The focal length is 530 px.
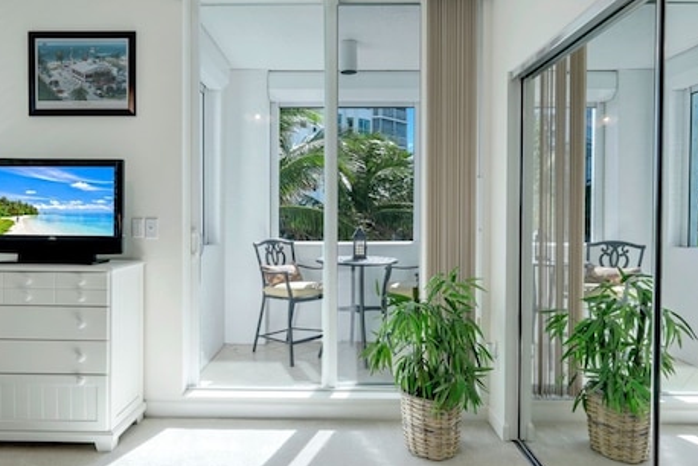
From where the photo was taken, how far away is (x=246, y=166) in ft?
11.0

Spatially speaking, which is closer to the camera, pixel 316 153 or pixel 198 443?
pixel 198 443

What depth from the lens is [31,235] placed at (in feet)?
9.45

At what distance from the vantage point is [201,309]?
3.33 metres

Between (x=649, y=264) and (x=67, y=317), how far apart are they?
8.49 ft

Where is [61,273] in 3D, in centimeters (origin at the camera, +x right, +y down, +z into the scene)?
(-147, 21, 265)

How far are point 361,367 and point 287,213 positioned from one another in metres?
1.07

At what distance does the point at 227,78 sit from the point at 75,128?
38.3 inches

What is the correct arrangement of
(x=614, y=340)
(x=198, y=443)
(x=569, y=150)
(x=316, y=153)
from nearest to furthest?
(x=614, y=340), (x=569, y=150), (x=198, y=443), (x=316, y=153)

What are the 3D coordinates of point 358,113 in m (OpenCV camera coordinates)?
(0.06, -0.74, 3.27)

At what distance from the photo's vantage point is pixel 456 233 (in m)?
3.19

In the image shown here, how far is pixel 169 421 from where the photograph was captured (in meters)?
3.09

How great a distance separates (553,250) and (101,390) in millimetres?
2332

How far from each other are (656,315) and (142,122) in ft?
9.10

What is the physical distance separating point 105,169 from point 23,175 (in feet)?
1.48

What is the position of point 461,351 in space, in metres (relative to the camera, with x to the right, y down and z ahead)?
(0.57, 0.60, 2.71)

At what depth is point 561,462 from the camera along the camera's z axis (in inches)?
94.6

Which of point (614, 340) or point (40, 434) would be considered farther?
point (40, 434)

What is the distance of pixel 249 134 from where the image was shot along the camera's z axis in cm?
336

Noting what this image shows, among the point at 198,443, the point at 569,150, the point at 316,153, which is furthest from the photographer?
the point at 316,153

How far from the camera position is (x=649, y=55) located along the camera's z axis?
66.8 inches

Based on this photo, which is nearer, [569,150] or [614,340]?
[614,340]

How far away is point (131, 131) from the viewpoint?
3.11 m
